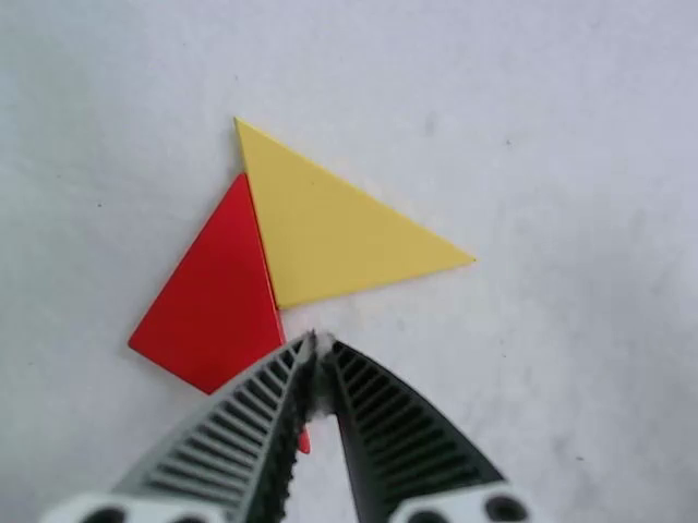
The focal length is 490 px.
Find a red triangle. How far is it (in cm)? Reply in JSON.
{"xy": [213, 311], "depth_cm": 15.9}
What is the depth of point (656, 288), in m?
0.159
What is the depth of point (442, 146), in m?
0.162
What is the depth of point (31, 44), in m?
0.167
